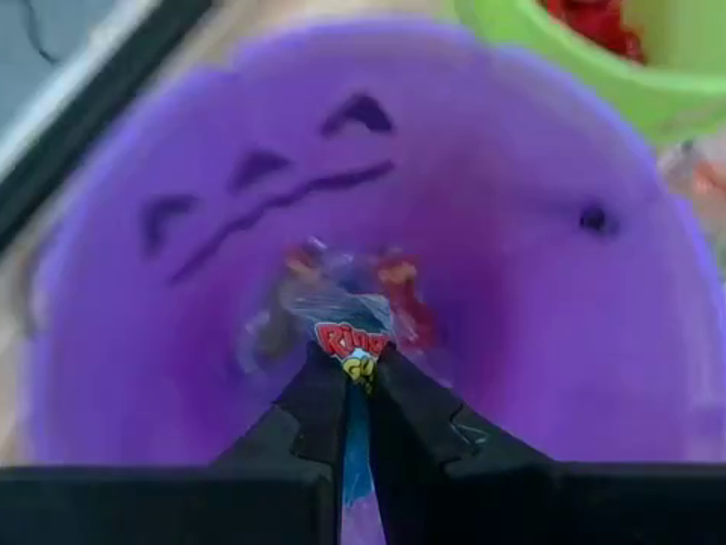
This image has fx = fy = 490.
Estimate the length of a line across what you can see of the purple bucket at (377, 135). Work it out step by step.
Actual span ~ 16.2 cm
Opposite edges: (54, 243), (701, 239)
Span in pixels = sqrt((701 - 54)**2 + (243 - 239)**2) = 647 px
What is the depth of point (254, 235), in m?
0.231
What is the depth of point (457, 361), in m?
0.239
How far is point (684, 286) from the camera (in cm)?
12.5
